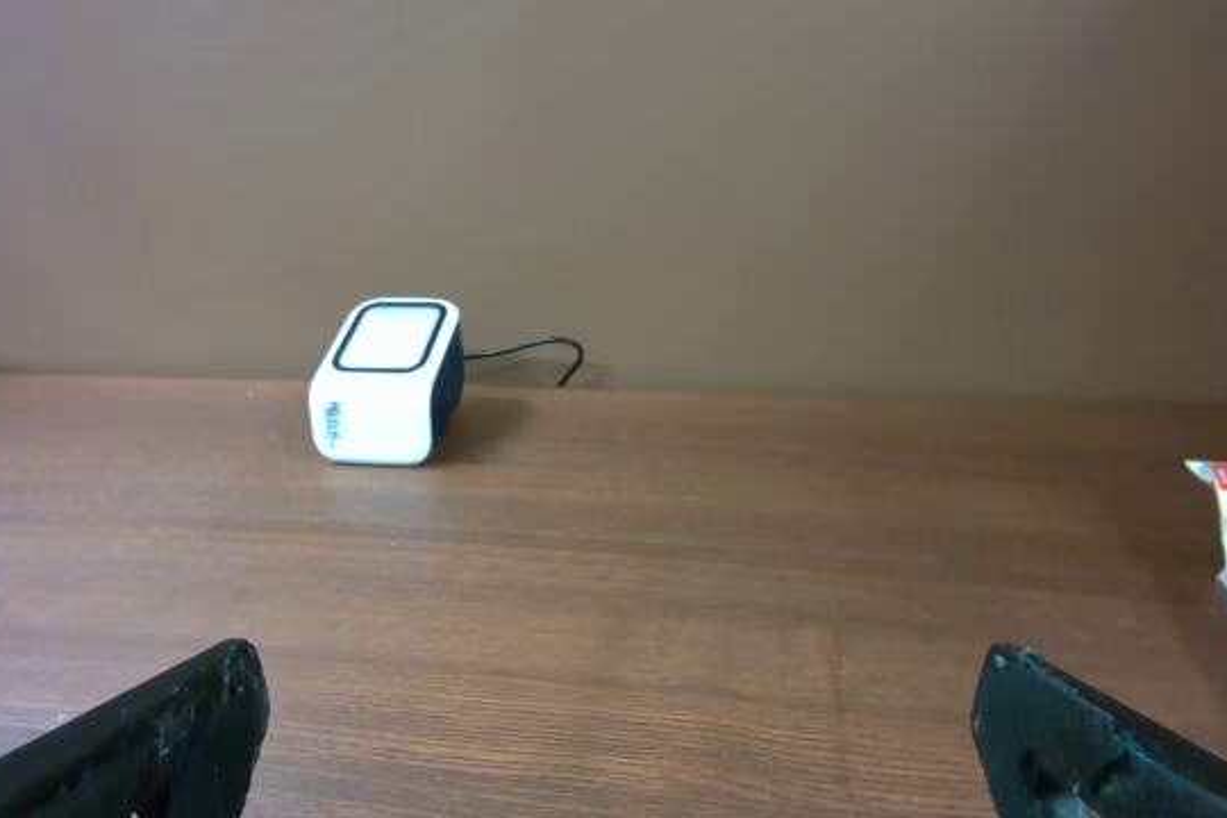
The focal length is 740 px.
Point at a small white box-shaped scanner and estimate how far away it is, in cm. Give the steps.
Pixel: (387, 385)
Edge pixels: (312, 381), (462, 381)
Span in pixels = 462 - 312 = 150 px
Actual span ~ 10.5 cm
Depth = focal length * actual span / span in pixels = 740 * 10.5 / 150 = 51.8 cm
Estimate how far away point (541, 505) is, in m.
0.473
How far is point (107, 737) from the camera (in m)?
0.068
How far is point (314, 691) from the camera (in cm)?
33.6
